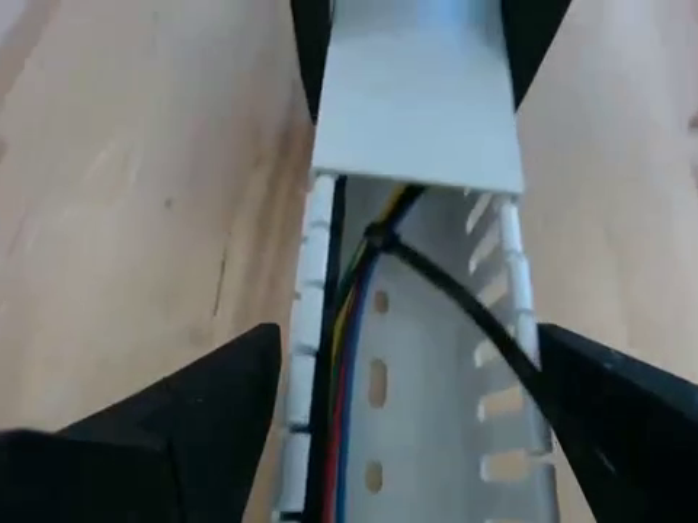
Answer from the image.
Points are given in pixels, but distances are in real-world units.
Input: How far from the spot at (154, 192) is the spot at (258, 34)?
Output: 3.3 inches
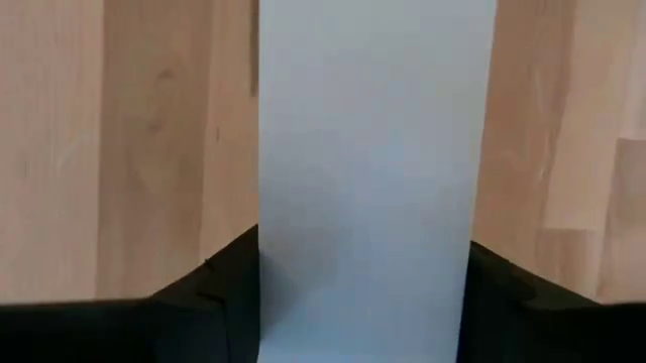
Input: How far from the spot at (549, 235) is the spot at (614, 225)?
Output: 1.6 inches
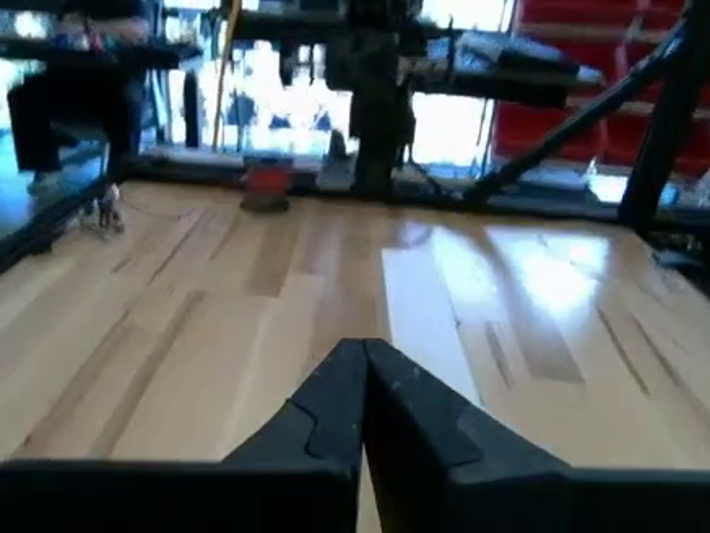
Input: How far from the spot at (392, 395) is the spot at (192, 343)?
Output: 16.3 inches
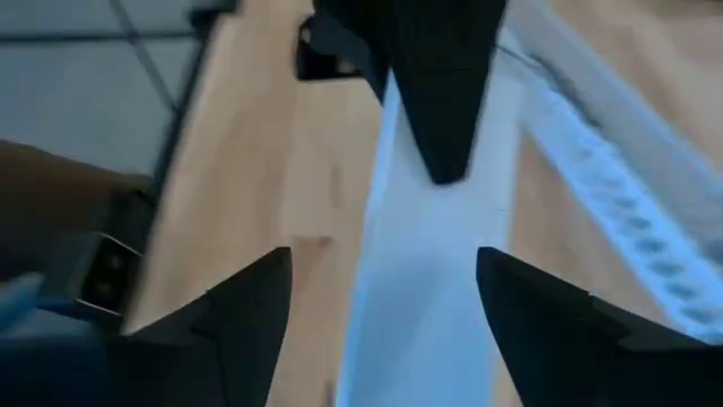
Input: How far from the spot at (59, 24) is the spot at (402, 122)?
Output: 94.9 inches
